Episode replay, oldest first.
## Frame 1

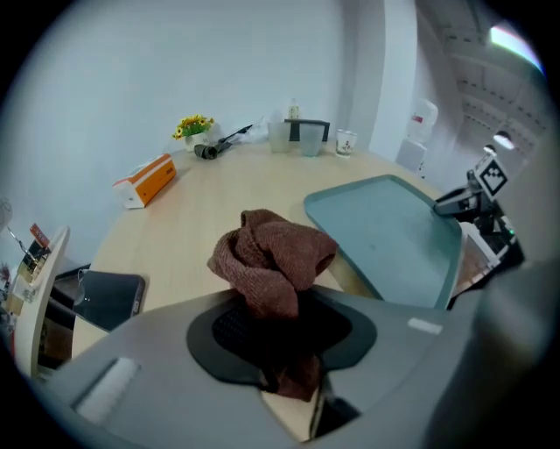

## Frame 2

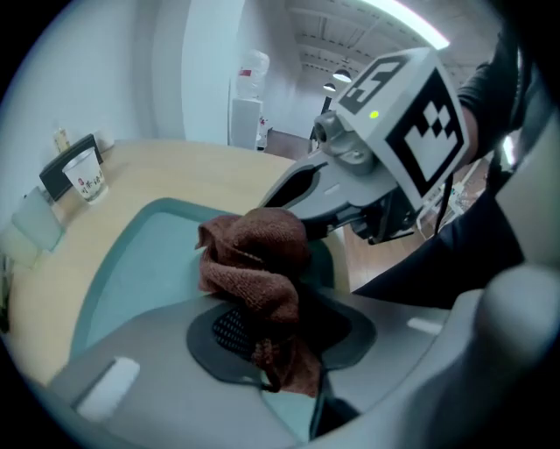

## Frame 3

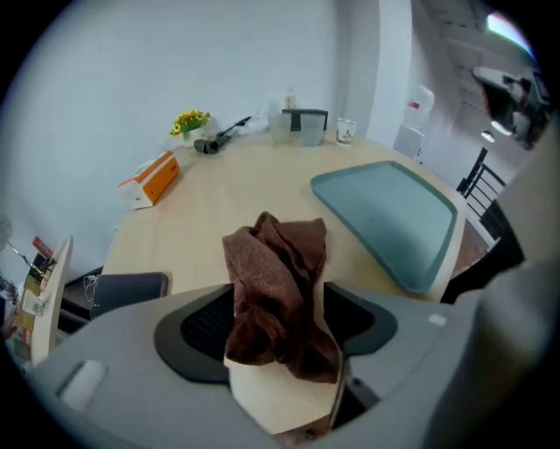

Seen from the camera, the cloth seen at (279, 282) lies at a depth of 9.5 cm.
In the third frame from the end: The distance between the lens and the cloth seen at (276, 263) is 9.0 cm.
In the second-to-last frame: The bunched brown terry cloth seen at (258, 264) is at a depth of 7.7 cm.
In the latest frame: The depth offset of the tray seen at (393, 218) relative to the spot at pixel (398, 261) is 4.7 cm.
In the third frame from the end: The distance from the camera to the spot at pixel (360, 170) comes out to 34.2 cm.
